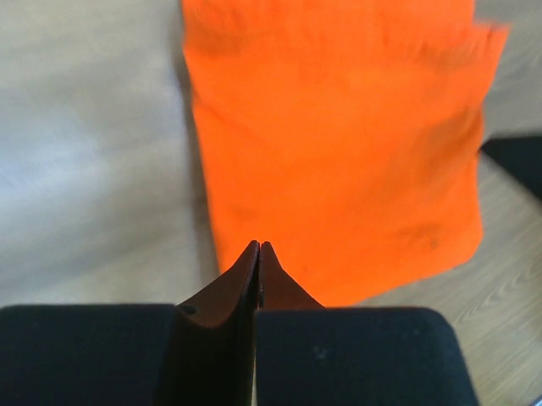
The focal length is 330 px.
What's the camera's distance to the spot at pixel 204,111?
0.177 metres.

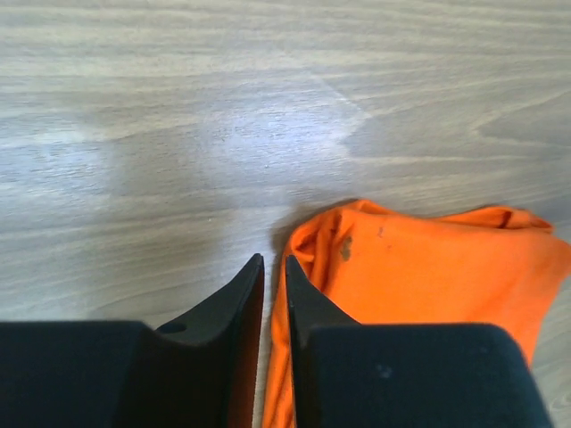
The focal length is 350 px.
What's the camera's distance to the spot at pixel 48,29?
0.137 metres.

